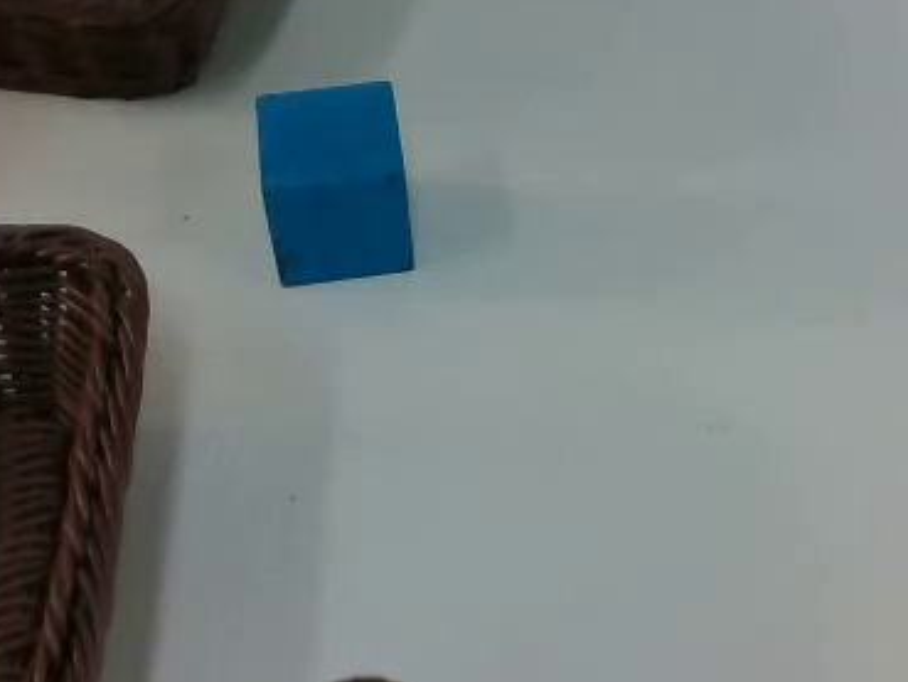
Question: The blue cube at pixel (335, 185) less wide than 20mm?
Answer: no

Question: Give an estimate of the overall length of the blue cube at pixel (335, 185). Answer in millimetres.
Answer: about 66mm

